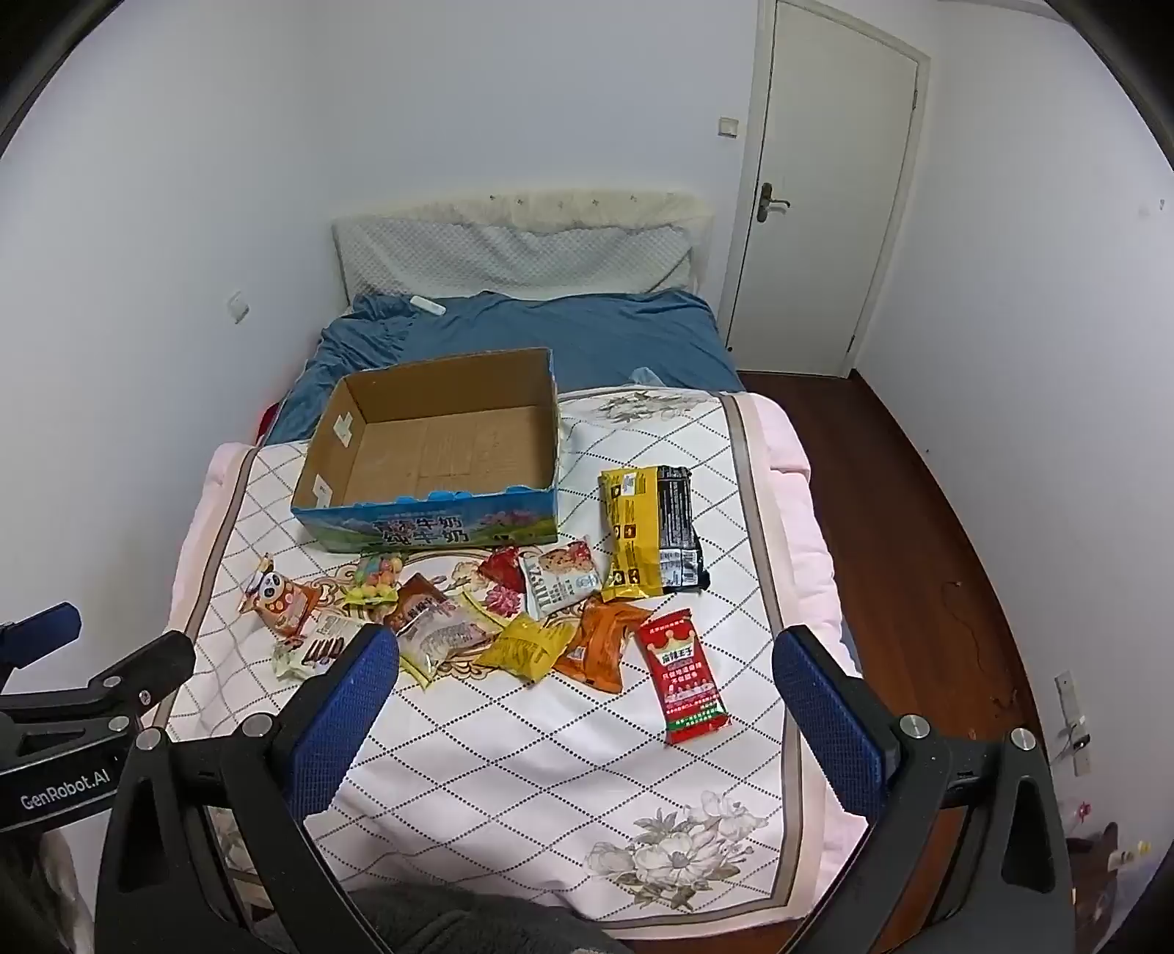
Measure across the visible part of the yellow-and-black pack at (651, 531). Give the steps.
Physical size ≈ 15.2 cm
Edge pixels: (646, 468), (656, 595)
Size in the image = √((656 − 646)² + (595 − 468)²) = 127 px
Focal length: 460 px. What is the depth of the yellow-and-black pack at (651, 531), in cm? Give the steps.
Distance from the camera = focal length × physical size ÷ size in the image = 460 × 15.2 ÷ 127 = 55.1 cm
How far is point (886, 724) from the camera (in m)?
0.067
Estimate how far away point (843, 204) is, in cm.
150.9
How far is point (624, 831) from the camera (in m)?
0.370
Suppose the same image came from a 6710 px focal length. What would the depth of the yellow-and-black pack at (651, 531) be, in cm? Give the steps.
Distance from the camera = focal length × physical size ÷ size in the image = 6710 × 15.2 ÷ 127 = 803.1 cm
